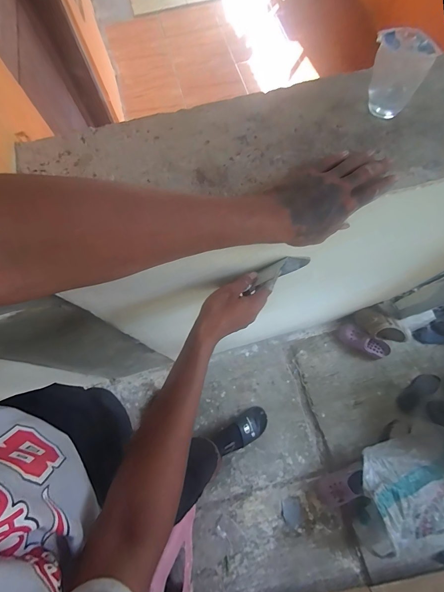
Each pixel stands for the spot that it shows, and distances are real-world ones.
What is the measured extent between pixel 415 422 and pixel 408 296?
1.731 ft

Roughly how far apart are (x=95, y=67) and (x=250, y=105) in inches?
53.11

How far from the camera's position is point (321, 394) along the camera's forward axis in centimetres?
129.6

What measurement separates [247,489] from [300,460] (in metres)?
0.245

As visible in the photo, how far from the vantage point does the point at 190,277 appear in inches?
17.63

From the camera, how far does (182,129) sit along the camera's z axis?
1.319 ft

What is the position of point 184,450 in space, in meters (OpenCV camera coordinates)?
(-0.044, 0.179, 0.344)

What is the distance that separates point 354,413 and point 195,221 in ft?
4.307

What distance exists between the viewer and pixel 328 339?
138.8 centimetres

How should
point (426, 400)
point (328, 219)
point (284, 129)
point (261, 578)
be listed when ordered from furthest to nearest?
point (426, 400), point (261, 578), point (284, 129), point (328, 219)

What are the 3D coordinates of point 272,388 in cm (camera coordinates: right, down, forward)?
(22.8, 41.0, 131.2)

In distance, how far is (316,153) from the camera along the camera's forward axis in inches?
15.15

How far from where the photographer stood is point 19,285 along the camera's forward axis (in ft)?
0.585

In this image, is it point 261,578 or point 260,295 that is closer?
point 260,295

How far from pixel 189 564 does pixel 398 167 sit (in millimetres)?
1342

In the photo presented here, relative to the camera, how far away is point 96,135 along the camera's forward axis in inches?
15.94

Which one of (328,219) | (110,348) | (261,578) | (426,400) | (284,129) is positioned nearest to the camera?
(328,219)

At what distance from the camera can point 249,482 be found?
3.962ft

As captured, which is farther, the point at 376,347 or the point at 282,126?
the point at 376,347

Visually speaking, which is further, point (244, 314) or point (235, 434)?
point (235, 434)

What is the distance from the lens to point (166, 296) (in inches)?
19.37

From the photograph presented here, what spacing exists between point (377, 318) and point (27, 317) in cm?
125.1

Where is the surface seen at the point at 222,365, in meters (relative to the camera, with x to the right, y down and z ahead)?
(0.000, 0.317, 1.357)
